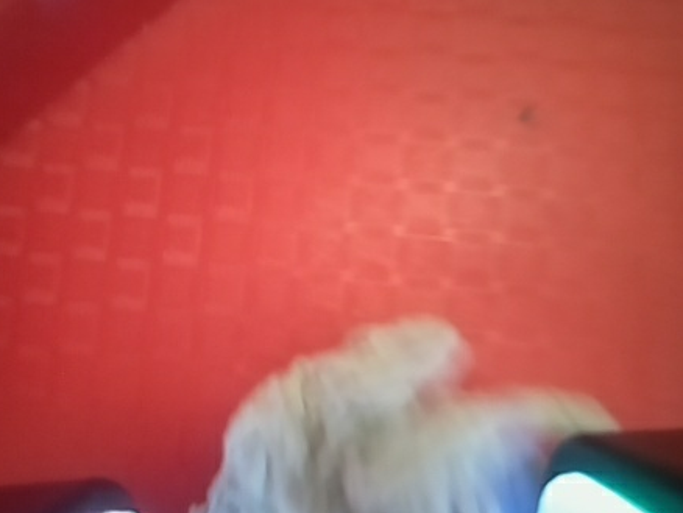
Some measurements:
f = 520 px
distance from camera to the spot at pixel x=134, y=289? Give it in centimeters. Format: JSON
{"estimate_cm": 11.4}

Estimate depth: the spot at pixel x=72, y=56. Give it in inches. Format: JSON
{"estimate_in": 4.7}

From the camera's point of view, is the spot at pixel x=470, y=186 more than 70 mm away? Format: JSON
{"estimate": true}

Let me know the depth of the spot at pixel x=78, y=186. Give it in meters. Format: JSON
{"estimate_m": 0.117}

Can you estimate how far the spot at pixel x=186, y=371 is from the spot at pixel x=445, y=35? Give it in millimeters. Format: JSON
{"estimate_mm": 95}

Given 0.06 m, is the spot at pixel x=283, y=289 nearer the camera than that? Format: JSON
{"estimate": false}

